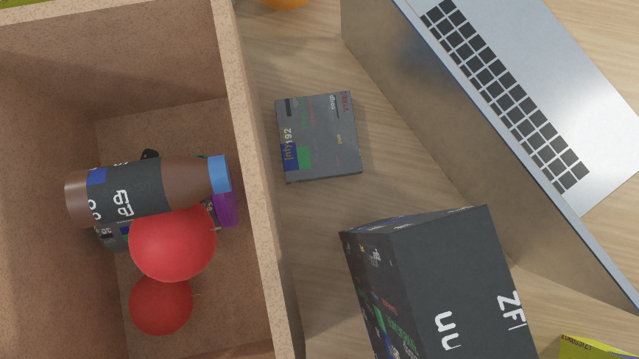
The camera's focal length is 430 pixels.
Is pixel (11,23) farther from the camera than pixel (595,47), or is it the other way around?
Pixel (595,47).
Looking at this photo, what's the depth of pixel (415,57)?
About 33.6 centimetres.
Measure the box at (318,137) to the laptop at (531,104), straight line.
About 25.3 centimetres.
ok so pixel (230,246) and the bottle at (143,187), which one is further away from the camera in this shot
Pixel (230,246).
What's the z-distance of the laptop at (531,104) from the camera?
About 50.8 centimetres.
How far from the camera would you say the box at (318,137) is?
About 48.4 centimetres.
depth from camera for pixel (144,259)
About 34.1 centimetres.
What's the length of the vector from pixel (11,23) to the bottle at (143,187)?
About 13.5 centimetres.
